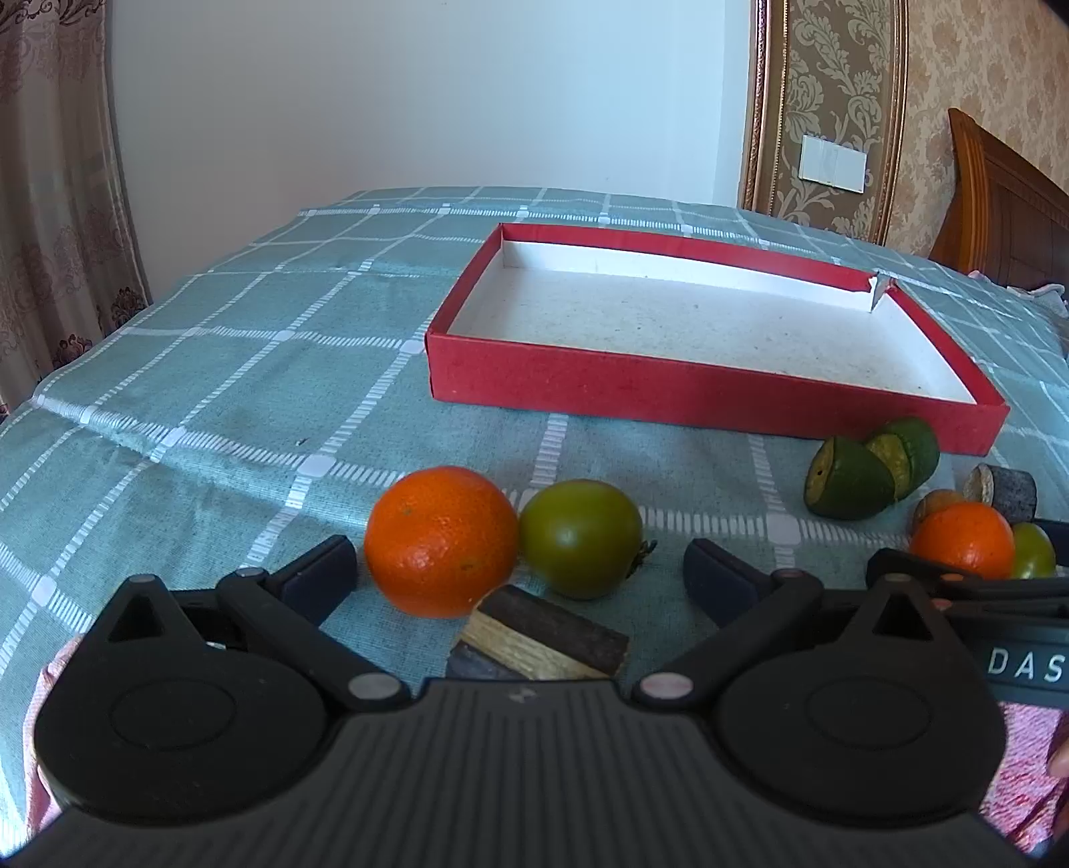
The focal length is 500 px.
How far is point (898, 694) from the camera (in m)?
0.046
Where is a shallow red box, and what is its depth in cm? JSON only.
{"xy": [580, 320], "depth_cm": 28.6}
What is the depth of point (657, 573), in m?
0.149
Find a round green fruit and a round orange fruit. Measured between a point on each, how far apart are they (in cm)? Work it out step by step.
Round green fruit: at (580, 529), depth ~ 13.0 cm
Round orange fruit: at (443, 531), depth ~ 12.2 cm
Difference in the image plane ~ 3.5 cm
Depth difference = 13.0 - 12.2 = 0.8 cm
Straight-line distance = sqrt(difference in the image plane**2 + depth difference**2) = sqrt(3.5**2 + 0.8**2) = 3.6 cm
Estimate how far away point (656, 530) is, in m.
0.164
